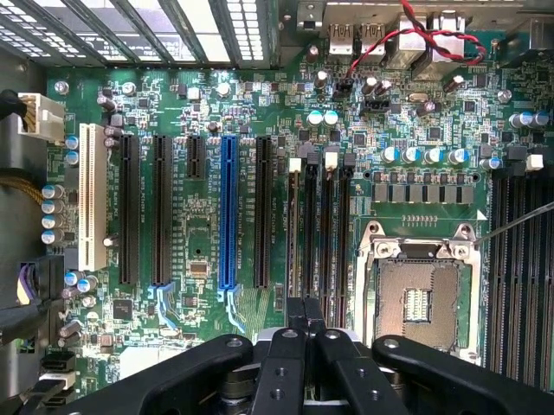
The z-distance from the camera to the processor socket at x=424, y=298 is 20.8 cm.
The z-distance from the camera to the spot at x=13, y=263 is 19.3 cm.
The z-distance from the camera to the spot at x=334, y=89 is 19.7 cm.
The z-distance from the camera to the spot at x=429, y=161 is 20.3 cm.
The z-distance from the camera to the spot at x=383, y=67 is 20.5 cm.
The z-distance from the camera to the spot at x=59, y=302 is 20.4 cm.
From the camera's viewpoint, the closer of the spot at x=106, y=202 and the spot at x=177, y=19 is the spot at x=177, y=19.
